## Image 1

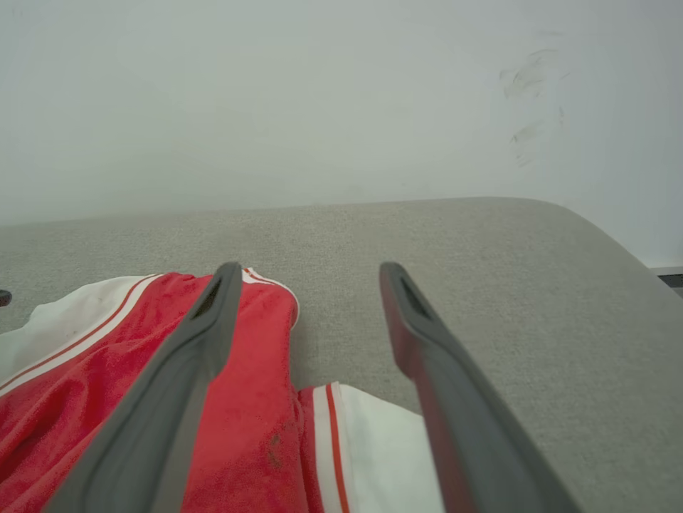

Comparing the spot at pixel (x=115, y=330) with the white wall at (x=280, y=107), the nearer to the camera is the spot at pixel (x=115, y=330).
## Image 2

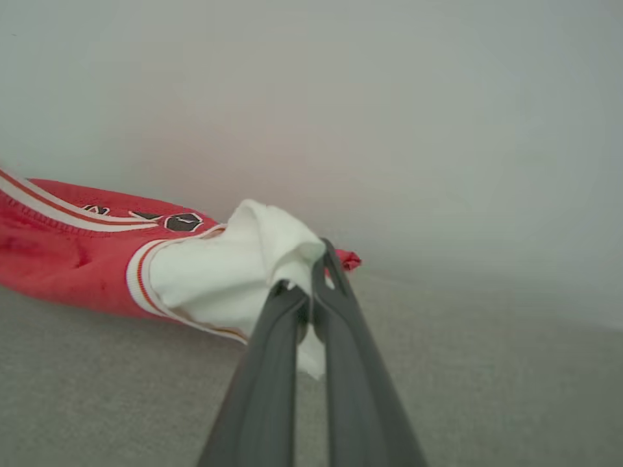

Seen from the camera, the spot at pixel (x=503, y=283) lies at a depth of 42.6 cm.
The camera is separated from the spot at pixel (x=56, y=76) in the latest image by 38.6 cm.
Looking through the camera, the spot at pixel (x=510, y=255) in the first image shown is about 35.3 cm away.
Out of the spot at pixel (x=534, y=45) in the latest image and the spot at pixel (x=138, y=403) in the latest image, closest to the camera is the spot at pixel (x=138, y=403) in the latest image.
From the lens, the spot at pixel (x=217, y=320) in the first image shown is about 8.1 cm away.
